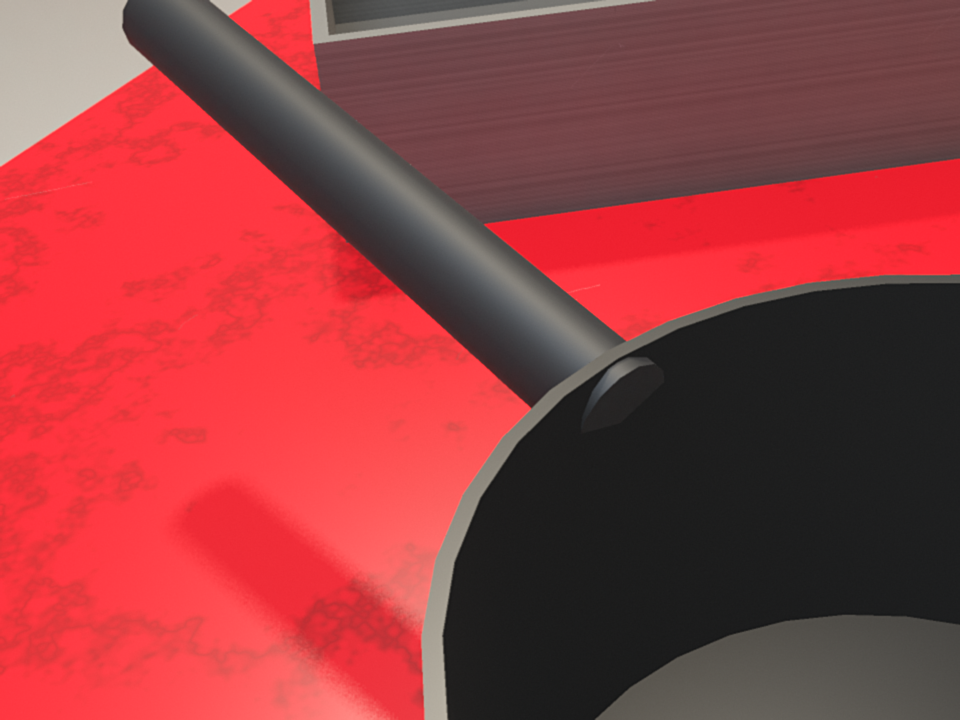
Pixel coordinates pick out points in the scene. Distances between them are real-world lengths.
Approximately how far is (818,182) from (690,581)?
0.23 meters

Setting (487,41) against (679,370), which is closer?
(679,370)

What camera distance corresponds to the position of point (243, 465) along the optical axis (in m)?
0.36

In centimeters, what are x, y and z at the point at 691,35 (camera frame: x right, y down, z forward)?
(7.0, -10.8, 42.0)

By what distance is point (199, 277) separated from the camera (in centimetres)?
43.8

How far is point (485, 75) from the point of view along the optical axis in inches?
16.47

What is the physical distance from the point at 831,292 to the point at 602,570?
0.07 m

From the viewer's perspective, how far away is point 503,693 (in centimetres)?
22.8

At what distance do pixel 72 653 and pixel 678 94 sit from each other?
0.866 feet

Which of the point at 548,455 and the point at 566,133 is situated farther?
the point at 566,133

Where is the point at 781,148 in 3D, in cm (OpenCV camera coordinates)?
(10.7, -7.5, 45.0)

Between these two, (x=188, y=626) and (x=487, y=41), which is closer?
(x=188, y=626)

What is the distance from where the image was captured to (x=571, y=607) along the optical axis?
0.818 ft

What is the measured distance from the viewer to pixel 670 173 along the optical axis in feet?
1.48

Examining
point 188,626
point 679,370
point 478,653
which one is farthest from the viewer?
point 188,626

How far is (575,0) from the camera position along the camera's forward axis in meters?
0.60

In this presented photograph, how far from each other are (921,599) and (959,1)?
231mm

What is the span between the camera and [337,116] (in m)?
0.28

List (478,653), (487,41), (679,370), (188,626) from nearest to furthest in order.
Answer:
1. (478,653)
2. (679,370)
3. (188,626)
4. (487,41)

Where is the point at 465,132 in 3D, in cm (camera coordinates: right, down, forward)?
(-0.5, -7.7, 43.0)

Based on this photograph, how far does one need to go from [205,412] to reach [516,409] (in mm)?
93

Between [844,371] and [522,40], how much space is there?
0.662ft

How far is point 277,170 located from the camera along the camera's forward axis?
0.28 meters
